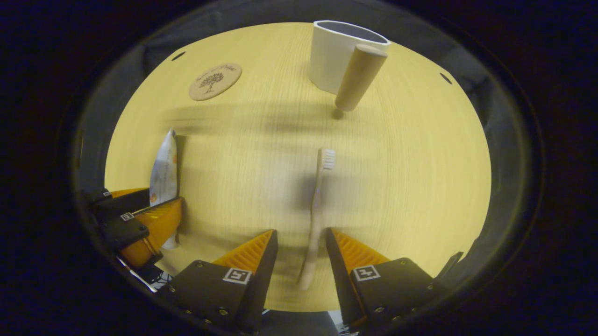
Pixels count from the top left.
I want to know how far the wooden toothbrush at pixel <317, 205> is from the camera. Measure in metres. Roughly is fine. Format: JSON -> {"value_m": 0.14}
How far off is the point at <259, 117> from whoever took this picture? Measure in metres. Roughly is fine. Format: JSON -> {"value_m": 0.15}
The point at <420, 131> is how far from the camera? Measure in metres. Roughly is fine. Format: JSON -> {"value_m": 0.14}
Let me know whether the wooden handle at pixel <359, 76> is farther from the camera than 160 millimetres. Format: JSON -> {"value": false}
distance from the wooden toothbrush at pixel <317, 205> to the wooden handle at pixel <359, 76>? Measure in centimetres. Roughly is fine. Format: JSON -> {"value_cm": 13}
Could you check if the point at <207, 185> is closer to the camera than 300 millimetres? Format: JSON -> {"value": true}
